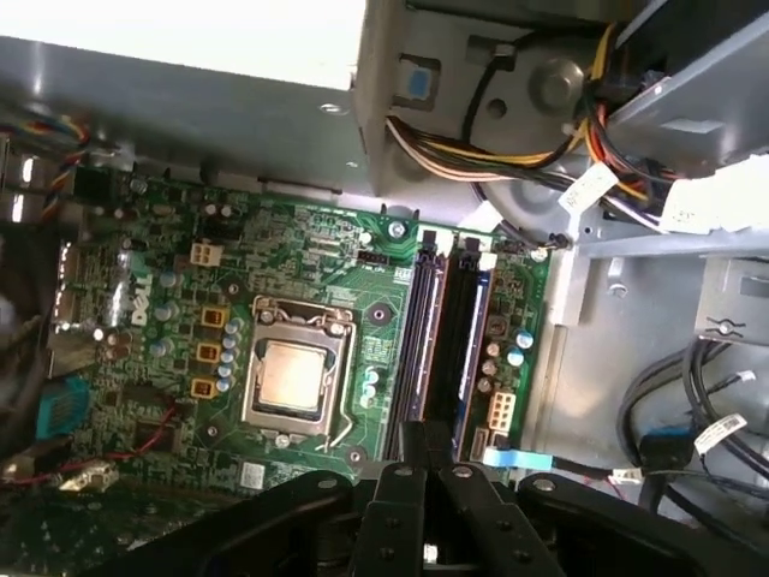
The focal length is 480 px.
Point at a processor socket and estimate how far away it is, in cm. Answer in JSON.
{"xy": [303, 341], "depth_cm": 23.7}
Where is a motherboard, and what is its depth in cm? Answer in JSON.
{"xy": [268, 331], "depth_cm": 23.7}
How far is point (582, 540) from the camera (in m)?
0.099
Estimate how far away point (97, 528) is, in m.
0.205
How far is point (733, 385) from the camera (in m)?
0.258
